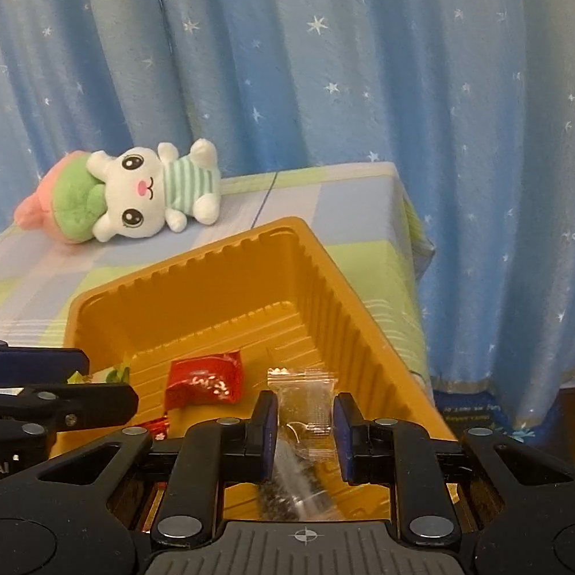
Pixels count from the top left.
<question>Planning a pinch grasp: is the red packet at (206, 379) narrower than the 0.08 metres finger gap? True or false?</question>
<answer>true</answer>
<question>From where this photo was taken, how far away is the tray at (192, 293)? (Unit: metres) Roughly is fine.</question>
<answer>0.36</answer>
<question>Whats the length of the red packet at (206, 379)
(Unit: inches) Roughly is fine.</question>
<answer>2</answer>
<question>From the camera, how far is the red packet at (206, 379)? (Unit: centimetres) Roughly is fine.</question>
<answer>29</answer>
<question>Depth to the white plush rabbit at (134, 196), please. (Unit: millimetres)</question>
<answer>514</answer>
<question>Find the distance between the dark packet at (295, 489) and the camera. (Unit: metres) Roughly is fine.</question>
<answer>0.22</answer>
